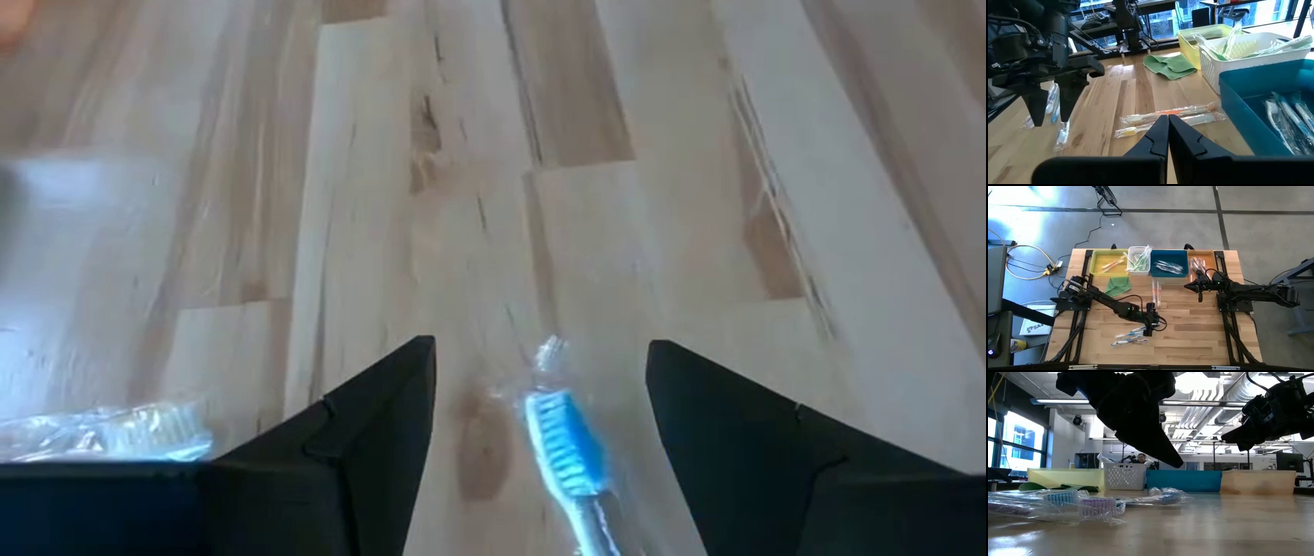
gripper line to the blue-bristled toothbrush near (569, 453), vertical (wrist cam) (m; count down as positive): 0.037
the blue-bristled toothbrush near (569, 453) offset from gripper (L/R) (m; positive means right): 0.010
the blue-bristled toothbrush near (569, 453) offset from fingertips along pointing direction (m): 0.018
